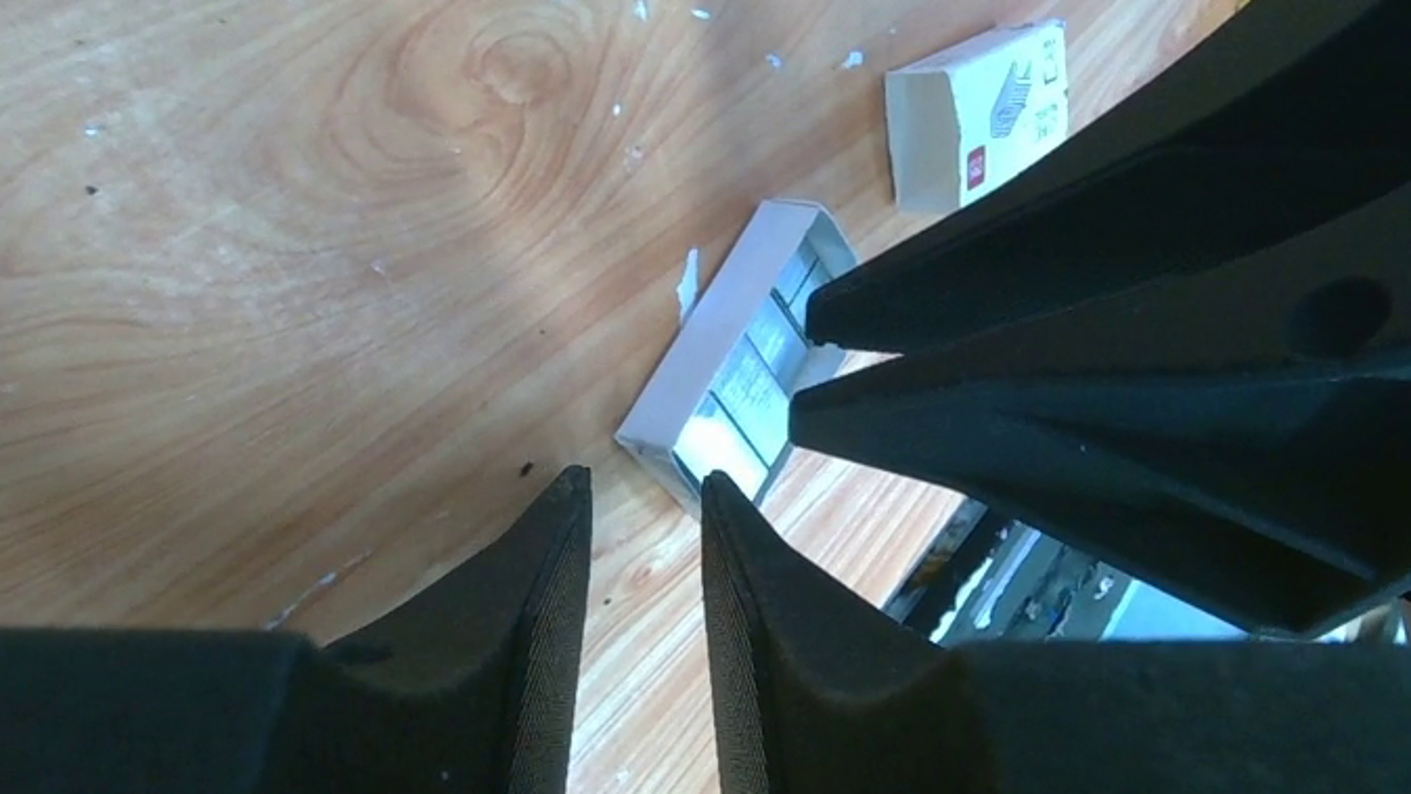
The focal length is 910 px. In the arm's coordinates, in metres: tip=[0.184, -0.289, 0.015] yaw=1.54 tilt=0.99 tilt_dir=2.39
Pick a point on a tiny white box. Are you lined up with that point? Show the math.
Tiny white box: pixel (706, 422)
Going straight down, the gripper lands at: (599, 471)
Gap right in the picture: about 0.013 m
Gap up in the picture: about 0.009 m
Picture right, in the arm's axes = (cos(yaw), sin(yaw)) = (cos(1.54), sin(1.54)) = (0.031, 1.000)
Picture up, in the arm's axes = (-sin(yaw), cos(yaw)) = (-1.000, 0.031)
Move = gap right * picture right + gap up * picture up = 0.013 * (0.031, 1.000) + 0.009 * (-1.000, 0.031) = (-0.009, 0.013) m
Target = tip + move = (0.184, -0.289) + (-0.009, 0.013) = (0.175, -0.276) m
Length of the move = sqrt((-0.009)^2 + 0.013^2) = 0.016 m
Lined up (within 0.02 m)? 0.016 < 0.02, so yes
